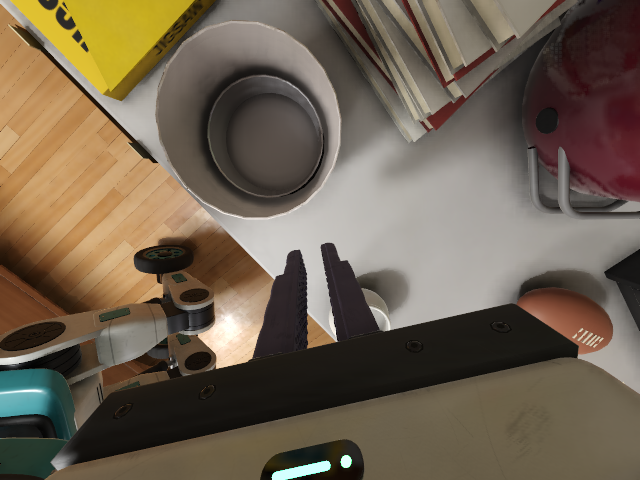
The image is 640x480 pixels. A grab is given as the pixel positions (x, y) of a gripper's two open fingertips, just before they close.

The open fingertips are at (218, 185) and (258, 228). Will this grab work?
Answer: No

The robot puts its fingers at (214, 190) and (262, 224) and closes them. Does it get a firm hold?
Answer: No

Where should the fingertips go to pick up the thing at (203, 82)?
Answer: [[260, 78], [264, 7]]

